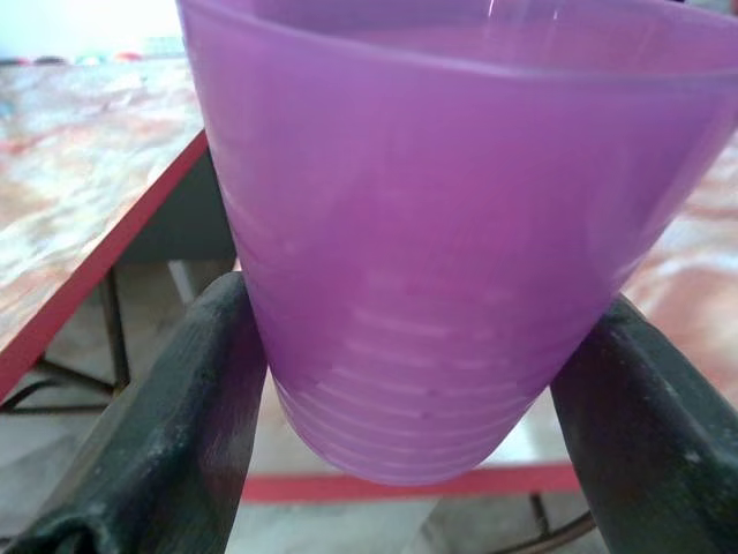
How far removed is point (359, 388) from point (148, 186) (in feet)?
1.156

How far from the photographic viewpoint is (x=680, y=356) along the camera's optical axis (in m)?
0.065

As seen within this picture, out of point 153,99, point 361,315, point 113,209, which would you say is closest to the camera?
point 361,315

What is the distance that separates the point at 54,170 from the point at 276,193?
446mm

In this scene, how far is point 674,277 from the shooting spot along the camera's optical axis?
219 mm

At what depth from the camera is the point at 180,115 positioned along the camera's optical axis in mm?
507

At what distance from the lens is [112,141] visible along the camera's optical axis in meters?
0.453

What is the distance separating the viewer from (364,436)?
3.03 inches

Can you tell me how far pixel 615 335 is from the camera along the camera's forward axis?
7.0cm

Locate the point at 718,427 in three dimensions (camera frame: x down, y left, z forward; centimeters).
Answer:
(1.8, -4.1, 5.5)

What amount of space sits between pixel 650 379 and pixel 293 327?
49 mm

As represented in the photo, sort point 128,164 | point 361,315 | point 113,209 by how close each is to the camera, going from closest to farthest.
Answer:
point 361,315
point 113,209
point 128,164

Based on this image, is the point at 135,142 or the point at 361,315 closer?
the point at 361,315

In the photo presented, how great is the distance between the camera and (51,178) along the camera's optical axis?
15.20 inches

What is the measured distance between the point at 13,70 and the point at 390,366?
0.993m

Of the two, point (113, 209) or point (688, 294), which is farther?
point (113, 209)

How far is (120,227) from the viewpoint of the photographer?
32.1 cm

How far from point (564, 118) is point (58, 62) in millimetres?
1007

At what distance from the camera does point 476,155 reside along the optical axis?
4.5 cm

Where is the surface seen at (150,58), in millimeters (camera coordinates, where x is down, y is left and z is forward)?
(-358, 375, 766)

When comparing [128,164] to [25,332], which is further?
[128,164]

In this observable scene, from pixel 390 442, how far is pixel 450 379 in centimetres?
2.1

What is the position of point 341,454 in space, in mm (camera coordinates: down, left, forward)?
(33, 6, 86)
